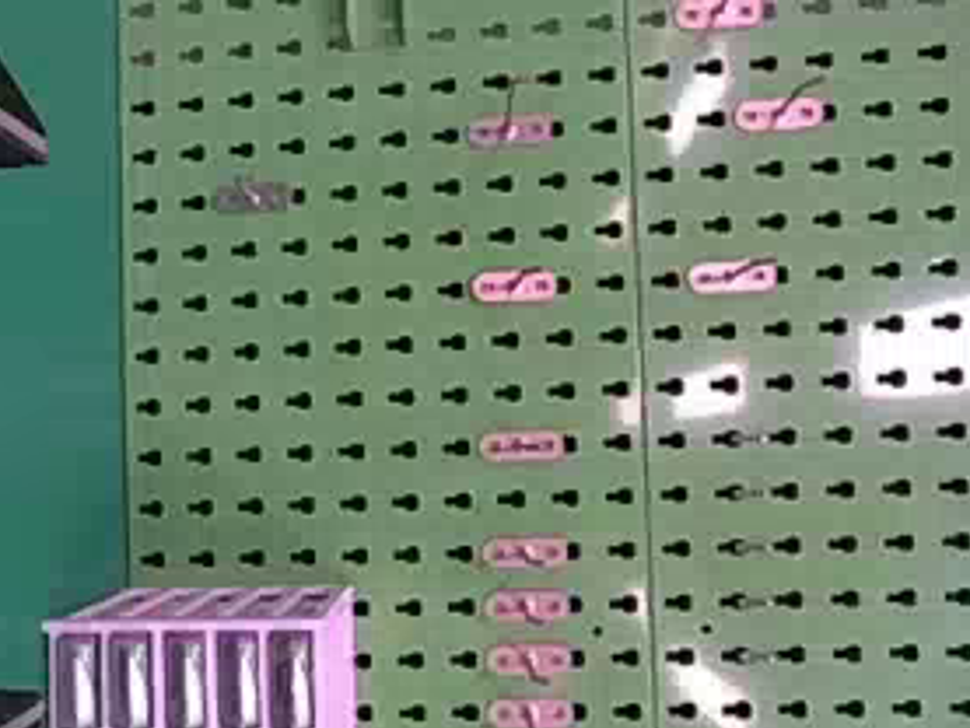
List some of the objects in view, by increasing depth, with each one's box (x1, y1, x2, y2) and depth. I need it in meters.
- pink pegboard hook: [690, 259, 781, 294]; 0.690 m
- pink pegboard hook: [735, 77, 830, 133]; 0.690 m
- pink pegboard hook: [487, 644, 574, 686]; 0.700 m
- pink pegboard hook: [487, 588, 571, 626]; 0.703 m
- pink pegboard hook: [473, 266, 560, 304]; 0.704 m
- pink pegboard hook: [483, 536, 571, 570]; 0.705 m
- pink pegboard hook: [480, 430, 571, 462]; 0.707 m
- pink pegboard hook: [469, 112, 553, 150]; 0.712 m

